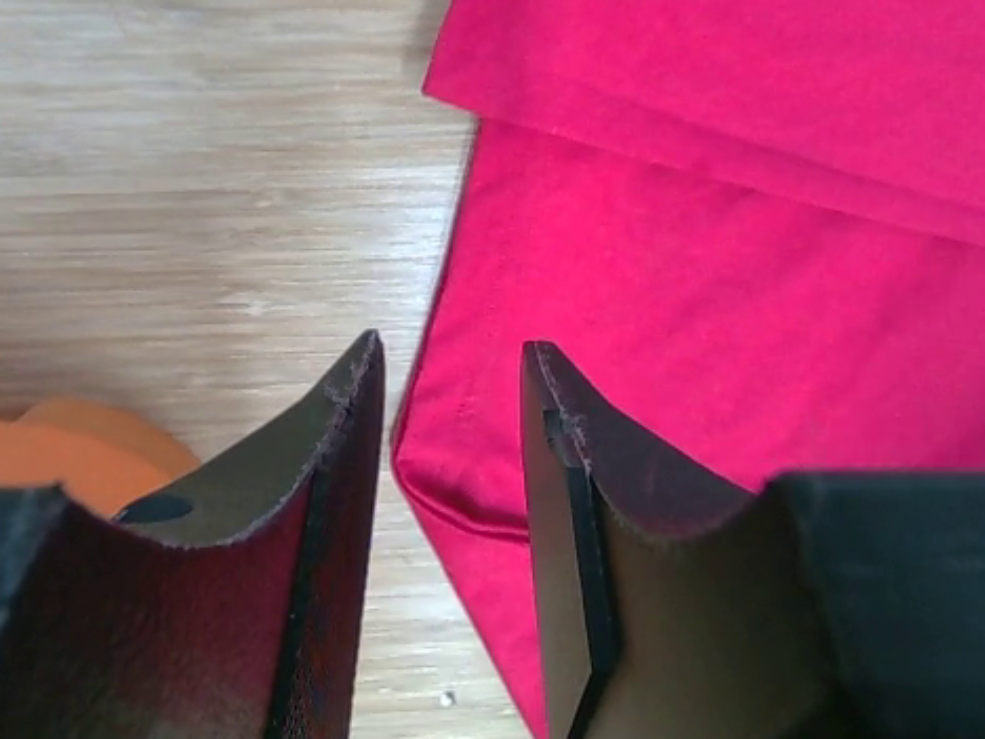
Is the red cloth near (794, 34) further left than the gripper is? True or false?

false

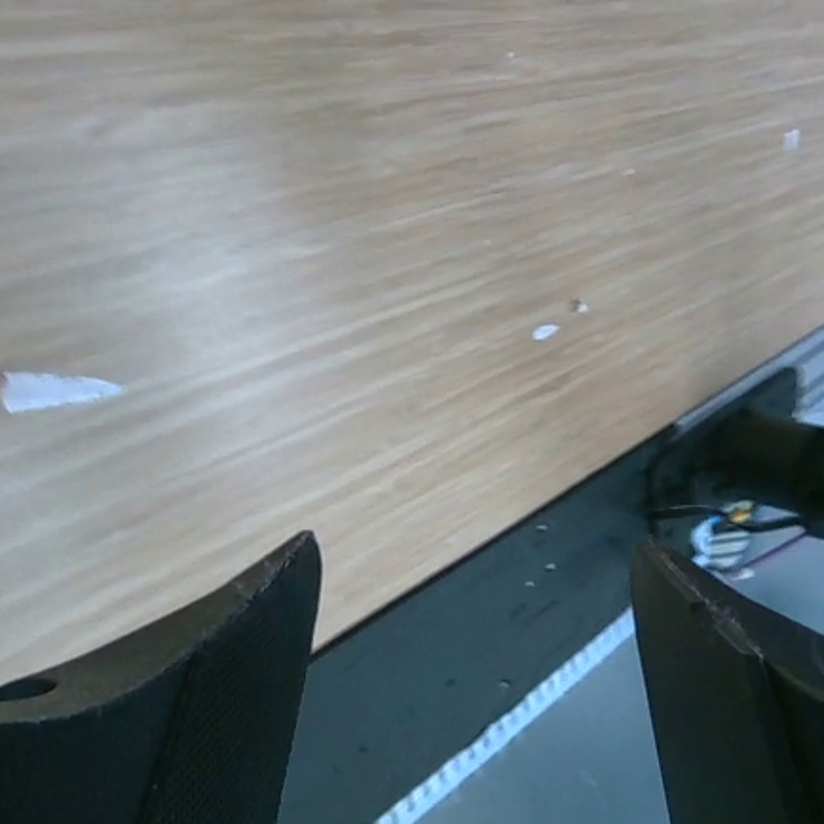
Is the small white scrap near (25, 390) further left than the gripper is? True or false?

true

